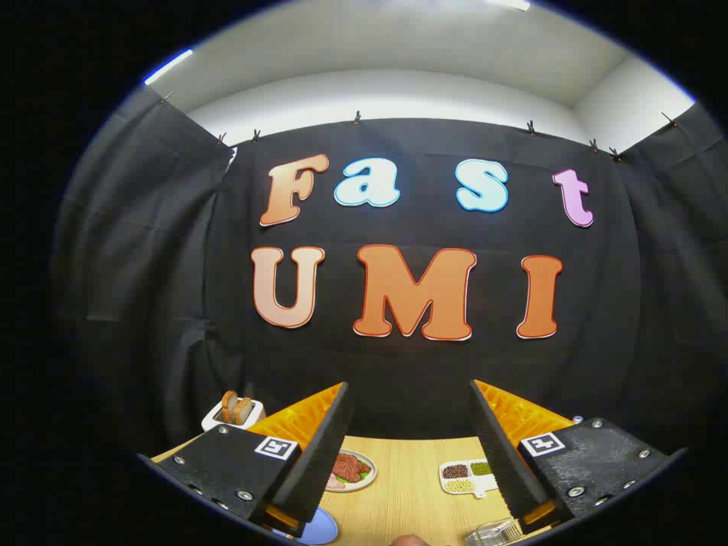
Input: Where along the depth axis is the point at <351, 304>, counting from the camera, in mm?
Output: 741 mm
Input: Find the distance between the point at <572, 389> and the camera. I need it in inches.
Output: 21 in
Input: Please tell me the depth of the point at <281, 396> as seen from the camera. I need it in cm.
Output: 79 cm
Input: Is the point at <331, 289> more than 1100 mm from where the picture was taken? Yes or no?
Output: No
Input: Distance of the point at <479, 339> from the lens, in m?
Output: 0.63 m
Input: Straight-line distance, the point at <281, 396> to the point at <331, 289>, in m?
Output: 0.51 m
